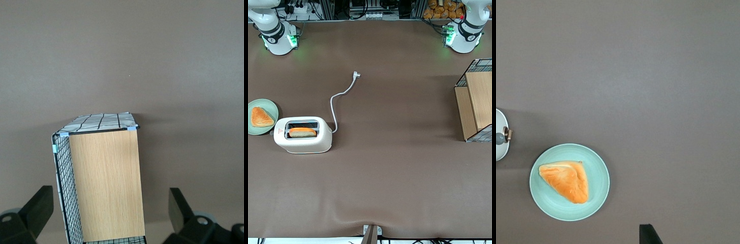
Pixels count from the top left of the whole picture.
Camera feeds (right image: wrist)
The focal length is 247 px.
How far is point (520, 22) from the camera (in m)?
0.59
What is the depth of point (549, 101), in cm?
61.5
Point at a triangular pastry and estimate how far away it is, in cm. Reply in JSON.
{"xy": [566, 181], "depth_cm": 58.8}
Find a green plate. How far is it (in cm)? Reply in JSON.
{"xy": [598, 199], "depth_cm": 62.8}
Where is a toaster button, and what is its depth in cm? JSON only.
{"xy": [496, 137], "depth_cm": 49.3}
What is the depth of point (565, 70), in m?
0.61
